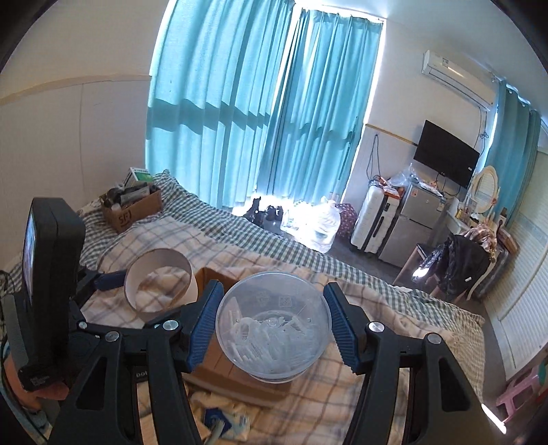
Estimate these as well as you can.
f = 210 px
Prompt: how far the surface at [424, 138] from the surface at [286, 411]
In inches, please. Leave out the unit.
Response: 86.3

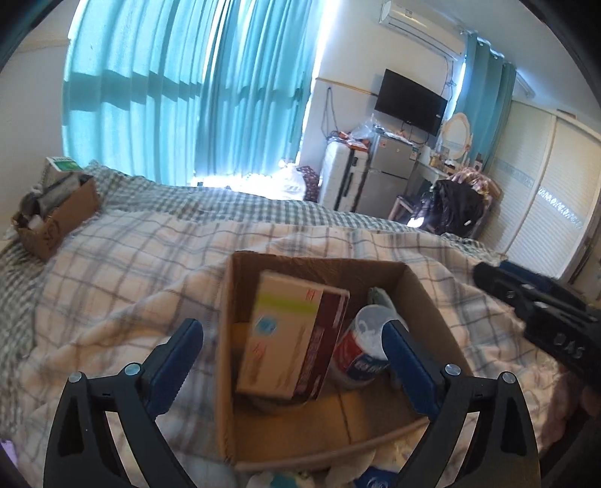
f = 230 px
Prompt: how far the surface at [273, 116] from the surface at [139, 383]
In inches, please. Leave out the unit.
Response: 86.9

